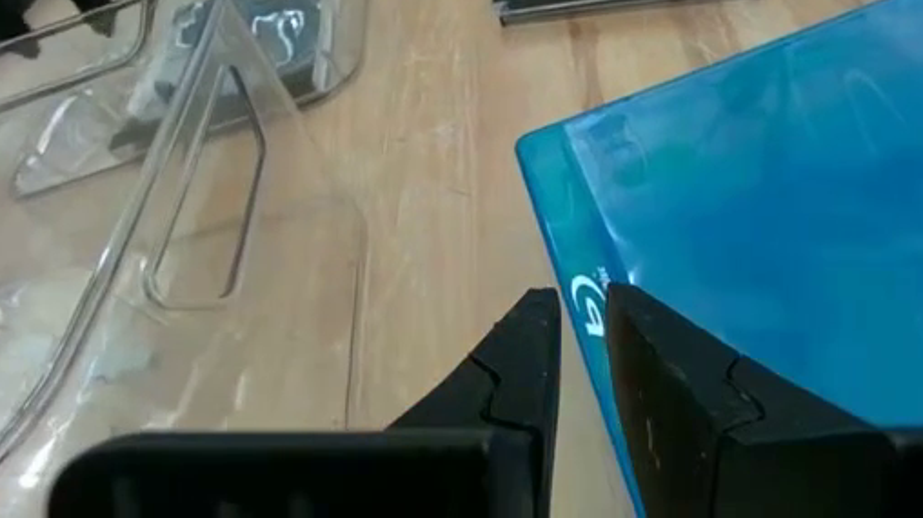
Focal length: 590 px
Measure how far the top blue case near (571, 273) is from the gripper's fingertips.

0.045 m

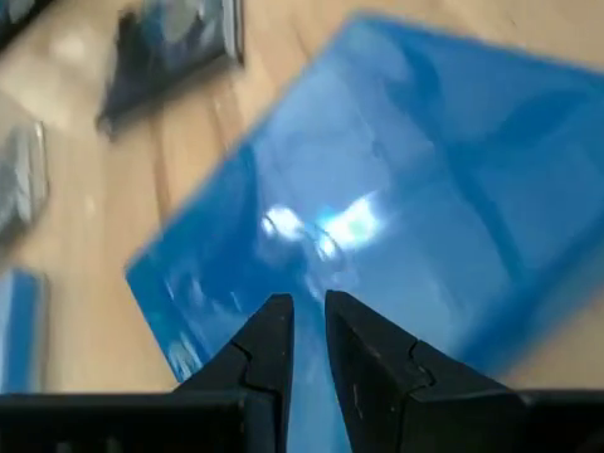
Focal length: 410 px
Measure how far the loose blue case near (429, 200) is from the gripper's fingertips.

0.059 m

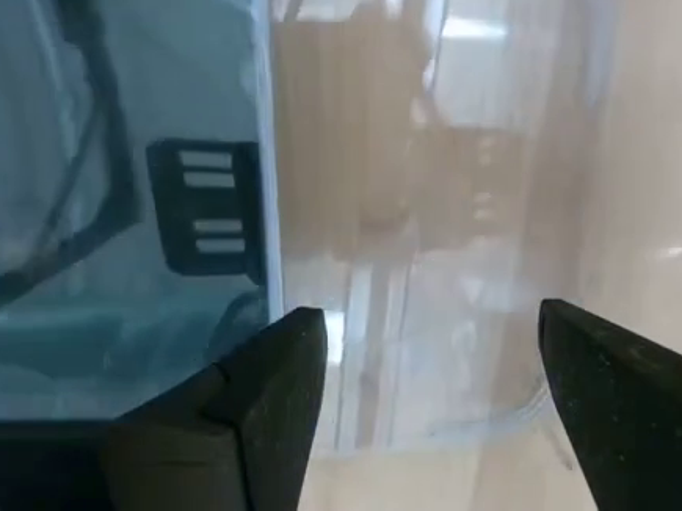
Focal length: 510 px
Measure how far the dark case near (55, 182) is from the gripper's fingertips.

0.102 m

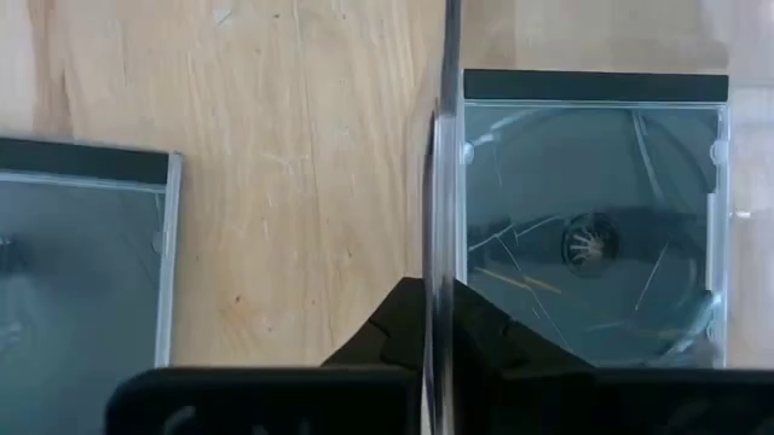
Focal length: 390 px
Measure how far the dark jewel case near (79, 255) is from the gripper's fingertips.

0.135 m

